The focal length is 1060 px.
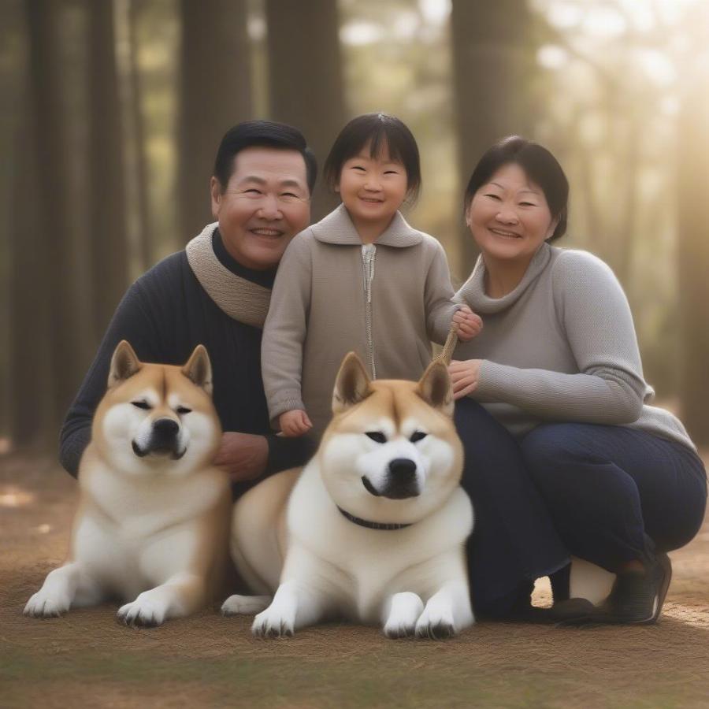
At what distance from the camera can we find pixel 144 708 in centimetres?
243

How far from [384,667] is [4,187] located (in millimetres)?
14408

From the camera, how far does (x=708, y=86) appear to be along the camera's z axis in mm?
10016

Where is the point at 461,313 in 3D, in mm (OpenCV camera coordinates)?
(365, -139, 3645)

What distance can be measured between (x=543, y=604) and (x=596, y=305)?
3.88 ft

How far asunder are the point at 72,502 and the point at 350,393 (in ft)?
16.3

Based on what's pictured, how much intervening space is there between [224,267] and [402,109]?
14400 millimetres

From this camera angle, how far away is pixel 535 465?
343 cm

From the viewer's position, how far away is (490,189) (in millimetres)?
3789

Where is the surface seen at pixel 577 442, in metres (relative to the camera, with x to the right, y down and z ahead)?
(0.72, 0.28, 3.41)

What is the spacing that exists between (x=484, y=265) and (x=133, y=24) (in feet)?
35.9

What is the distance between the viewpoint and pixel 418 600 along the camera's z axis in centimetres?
320

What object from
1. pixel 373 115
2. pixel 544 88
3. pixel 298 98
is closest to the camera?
pixel 373 115

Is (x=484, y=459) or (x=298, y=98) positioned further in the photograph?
(x=298, y=98)

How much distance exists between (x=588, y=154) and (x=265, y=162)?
1656 centimetres

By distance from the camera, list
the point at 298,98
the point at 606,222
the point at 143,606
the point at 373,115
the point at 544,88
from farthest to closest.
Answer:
the point at 606,222 > the point at 544,88 > the point at 298,98 > the point at 373,115 > the point at 143,606

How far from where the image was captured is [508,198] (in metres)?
3.76

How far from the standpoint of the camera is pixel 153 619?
322 centimetres

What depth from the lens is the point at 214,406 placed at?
394 centimetres

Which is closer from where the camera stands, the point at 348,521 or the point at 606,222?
the point at 348,521

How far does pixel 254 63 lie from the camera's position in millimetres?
9008

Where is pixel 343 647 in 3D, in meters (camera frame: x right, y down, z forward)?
(-0.03, 0.83, 3.02)

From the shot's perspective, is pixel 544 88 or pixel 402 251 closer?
pixel 402 251
